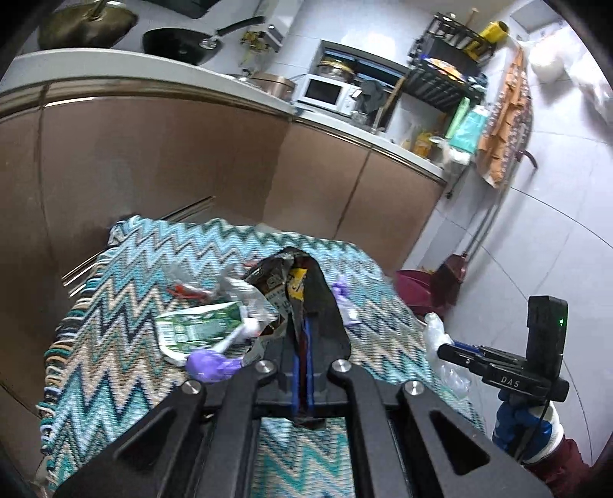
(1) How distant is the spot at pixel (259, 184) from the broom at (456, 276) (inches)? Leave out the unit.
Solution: 38.5
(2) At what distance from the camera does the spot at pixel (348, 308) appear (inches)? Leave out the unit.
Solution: 15.0
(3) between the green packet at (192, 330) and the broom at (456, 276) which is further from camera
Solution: broom
